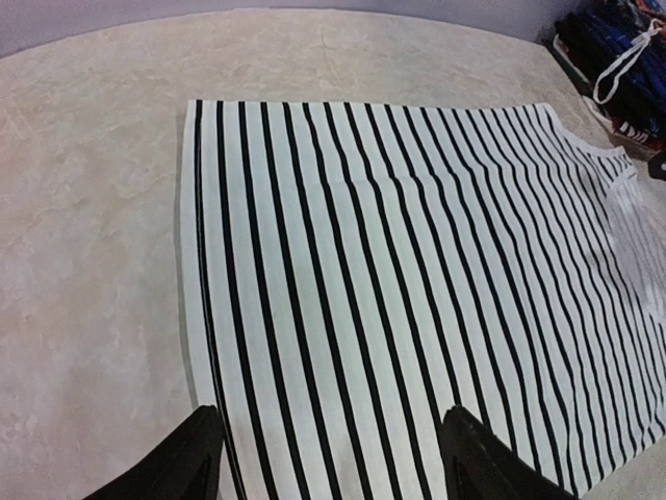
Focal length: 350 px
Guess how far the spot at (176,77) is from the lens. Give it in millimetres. It's about 284 mm away.
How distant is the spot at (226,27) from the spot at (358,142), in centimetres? Best guess: 20.9 cm.
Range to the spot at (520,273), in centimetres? The spot at (520,273) sits about 26.0 cm away.
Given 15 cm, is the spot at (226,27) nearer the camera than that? no
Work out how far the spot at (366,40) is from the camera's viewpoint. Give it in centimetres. 35.3 cm from the camera.
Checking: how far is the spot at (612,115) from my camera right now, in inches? About 14.6 in.
